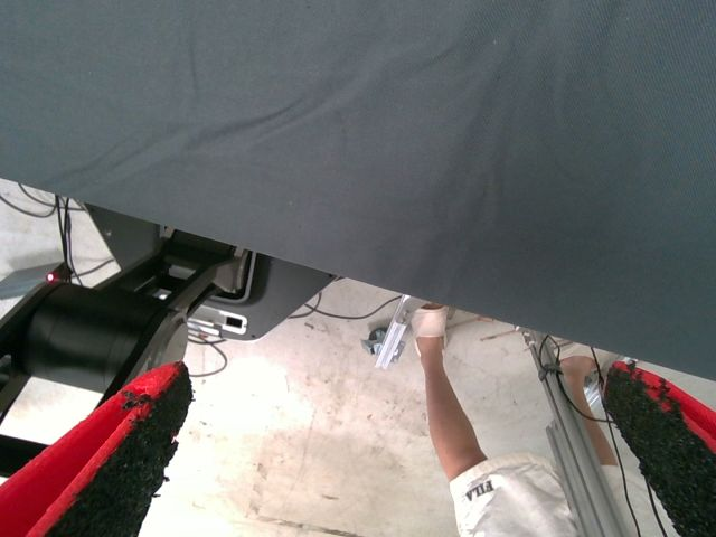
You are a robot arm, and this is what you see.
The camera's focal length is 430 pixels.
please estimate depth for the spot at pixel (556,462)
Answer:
95.9 cm
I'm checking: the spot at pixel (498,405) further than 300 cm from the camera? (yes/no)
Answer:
No
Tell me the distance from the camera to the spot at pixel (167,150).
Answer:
23.5 cm
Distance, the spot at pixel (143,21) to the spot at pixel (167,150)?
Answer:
6.2 cm
